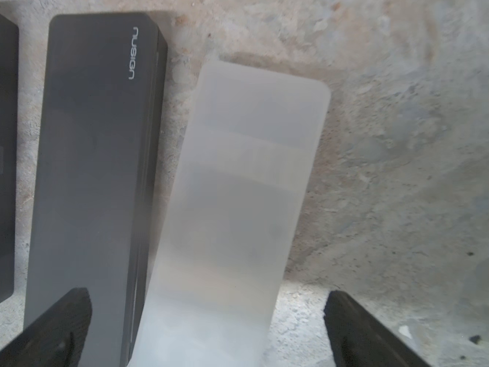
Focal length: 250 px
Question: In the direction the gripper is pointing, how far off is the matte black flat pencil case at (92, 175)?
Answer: 6.6 cm.

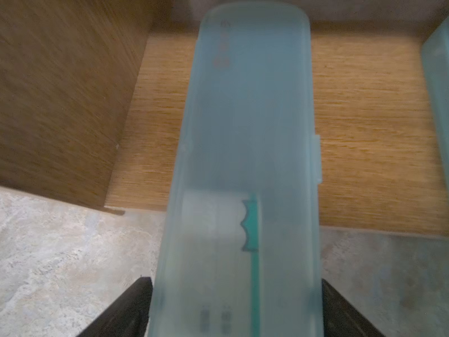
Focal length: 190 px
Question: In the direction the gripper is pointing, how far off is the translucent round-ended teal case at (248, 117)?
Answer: 5.2 cm.

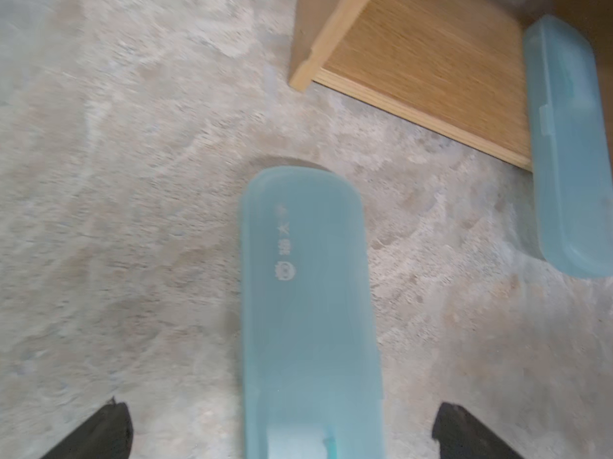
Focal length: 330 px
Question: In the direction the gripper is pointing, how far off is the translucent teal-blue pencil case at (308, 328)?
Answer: 7.8 cm.

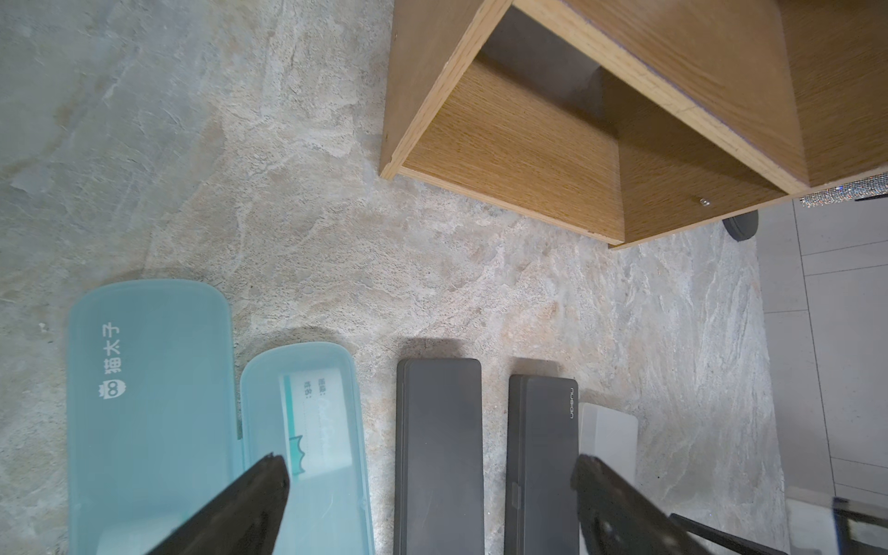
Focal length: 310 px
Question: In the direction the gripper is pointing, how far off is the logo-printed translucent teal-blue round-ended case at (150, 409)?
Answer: 6.3 cm.

